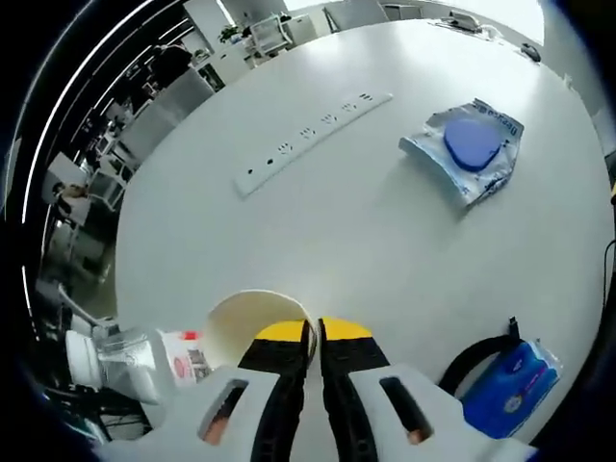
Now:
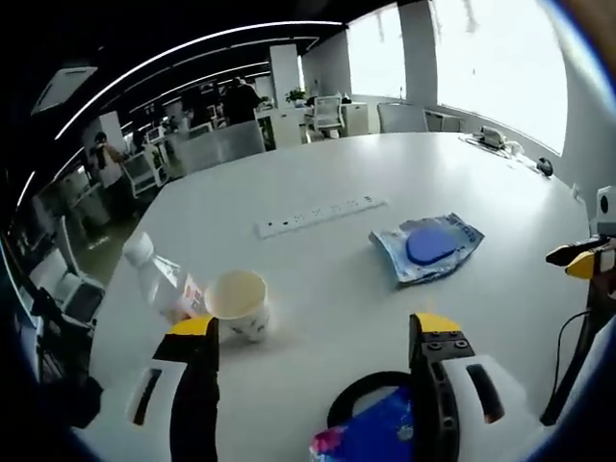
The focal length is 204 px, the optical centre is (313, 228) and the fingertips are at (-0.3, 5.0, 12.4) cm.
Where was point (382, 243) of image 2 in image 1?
[423, 151]
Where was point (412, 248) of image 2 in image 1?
[457, 151]
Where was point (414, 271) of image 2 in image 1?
[473, 183]
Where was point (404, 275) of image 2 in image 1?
[466, 191]
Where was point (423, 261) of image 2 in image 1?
[477, 166]
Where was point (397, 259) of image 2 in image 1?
[448, 169]
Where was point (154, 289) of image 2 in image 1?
[143, 384]
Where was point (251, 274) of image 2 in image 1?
[254, 290]
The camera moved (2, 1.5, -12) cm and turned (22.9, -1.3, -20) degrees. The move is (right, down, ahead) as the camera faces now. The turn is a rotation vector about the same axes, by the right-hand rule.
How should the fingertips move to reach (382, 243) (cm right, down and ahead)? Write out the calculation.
In image 1: (423, 151)
Lens distortion: too large to triangulate
Depth by eye ≈ 31.1 cm
Right of the camera ≈ 10.9 cm
Down from the camera ≈ 2.4 cm
Offset = (right, down, depth) - fingertips = (10.9, 2.4, 31.1) - (-0.3, 5.0, 12.4) = (11.2, -2.6, 18.7) cm
Is that point where the fingertips would close? no
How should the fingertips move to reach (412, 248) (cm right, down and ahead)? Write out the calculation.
In image 1: (457, 151)
Lens distortion: too large to triangulate
Depth by eye ≈ 31.2 cm
Right of the camera ≈ 16.5 cm
Down from the camera ≈ 3.4 cm
Offset = (right, down, depth) - fingertips = (16.5, 3.4, 31.2) - (-0.3, 5.0, 12.4) = (16.8, -1.6, 18.8) cm
Is that point where the fingertips would close? no
